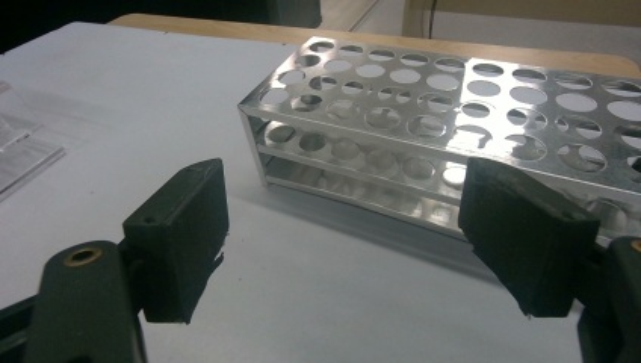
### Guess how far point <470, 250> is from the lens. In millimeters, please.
200 millimeters

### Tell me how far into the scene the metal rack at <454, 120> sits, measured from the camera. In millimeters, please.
172 millimeters

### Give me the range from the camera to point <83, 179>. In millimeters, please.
275 millimeters

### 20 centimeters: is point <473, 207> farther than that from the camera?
No

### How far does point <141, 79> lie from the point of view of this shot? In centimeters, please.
39.2 centimeters

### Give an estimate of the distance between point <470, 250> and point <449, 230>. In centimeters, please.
2.0 centimeters

